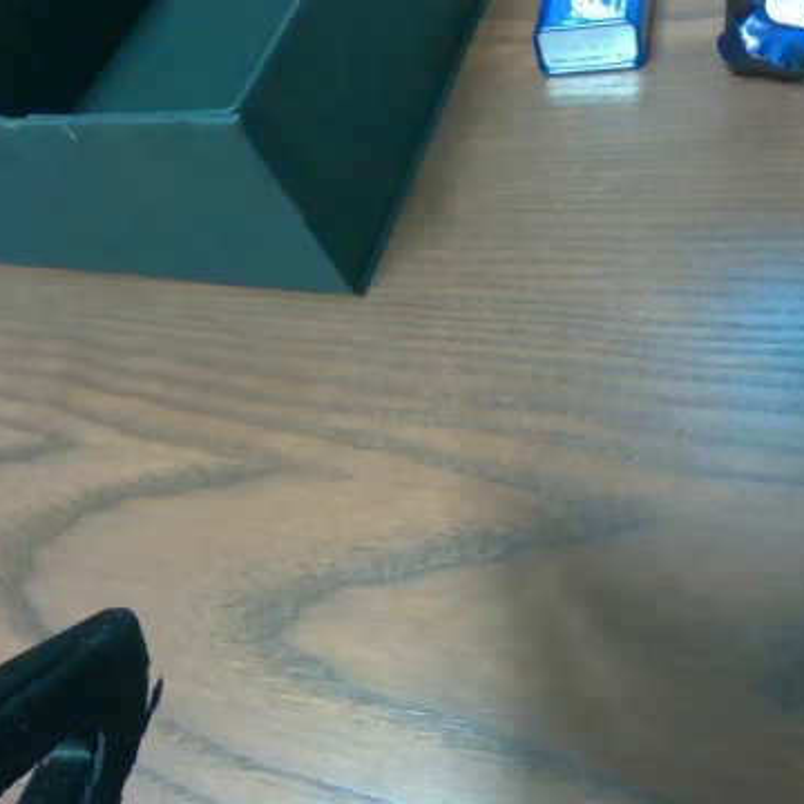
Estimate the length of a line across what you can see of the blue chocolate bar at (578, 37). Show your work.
Physical size ~ 4.0 cm
Opposite edges: (534, 37), (646, 37)
Apparent size = 646 - 534 = 112 px
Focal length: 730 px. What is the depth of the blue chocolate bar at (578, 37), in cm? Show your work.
Depth = focal length * physical size / apparent size = 730 * 4.0 / 112 = 26.1 cm
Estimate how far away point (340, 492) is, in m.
0.21
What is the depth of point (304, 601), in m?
0.20
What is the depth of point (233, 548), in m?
0.21
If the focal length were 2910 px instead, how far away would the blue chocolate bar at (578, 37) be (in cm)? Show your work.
Depth = focal length * physical size / apparent size = 2910 * 4.0 / 112 = 103.9 cm
